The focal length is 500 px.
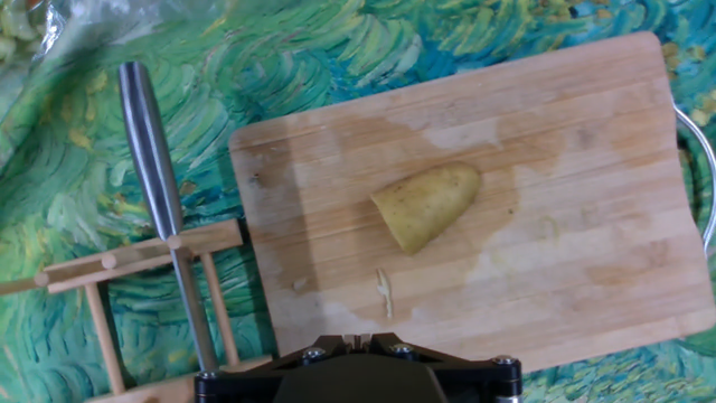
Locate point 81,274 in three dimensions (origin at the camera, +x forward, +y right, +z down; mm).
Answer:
(345, -191, 60)

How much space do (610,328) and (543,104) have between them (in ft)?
0.566

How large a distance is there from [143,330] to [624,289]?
1.188ft

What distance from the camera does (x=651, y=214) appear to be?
0.393 metres

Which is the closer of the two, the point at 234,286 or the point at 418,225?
the point at 418,225

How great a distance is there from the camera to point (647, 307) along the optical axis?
39.1 cm

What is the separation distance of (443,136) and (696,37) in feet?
0.695

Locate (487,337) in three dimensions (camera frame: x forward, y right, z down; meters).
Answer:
(0.391, 0.086, 0.113)

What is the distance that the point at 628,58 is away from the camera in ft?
1.299

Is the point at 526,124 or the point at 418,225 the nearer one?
the point at 418,225

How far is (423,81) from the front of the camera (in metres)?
0.411

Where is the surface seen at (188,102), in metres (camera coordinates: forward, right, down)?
(0.410, -0.141, -0.063)

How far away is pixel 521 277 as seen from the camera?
0.391 metres

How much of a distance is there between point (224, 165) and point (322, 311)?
0.446 feet

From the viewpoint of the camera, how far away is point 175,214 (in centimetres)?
32.2

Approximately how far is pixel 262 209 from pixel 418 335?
150 mm

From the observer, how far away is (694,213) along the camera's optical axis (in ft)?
1.337

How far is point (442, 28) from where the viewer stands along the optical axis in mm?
411

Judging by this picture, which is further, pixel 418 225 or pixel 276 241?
pixel 276 241

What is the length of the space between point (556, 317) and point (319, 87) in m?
0.249

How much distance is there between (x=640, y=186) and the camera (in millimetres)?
393
